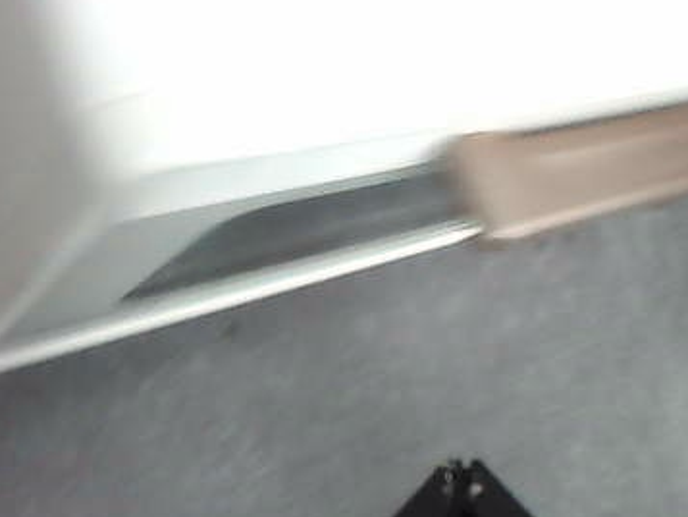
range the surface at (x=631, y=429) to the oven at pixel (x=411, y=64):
34.4 cm
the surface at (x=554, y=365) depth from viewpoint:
45.2 cm
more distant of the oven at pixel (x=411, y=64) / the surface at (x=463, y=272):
the surface at (x=463, y=272)
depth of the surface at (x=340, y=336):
39.5 cm
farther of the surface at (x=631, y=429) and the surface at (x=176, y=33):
the surface at (x=631, y=429)
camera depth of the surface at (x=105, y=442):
33.3 cm
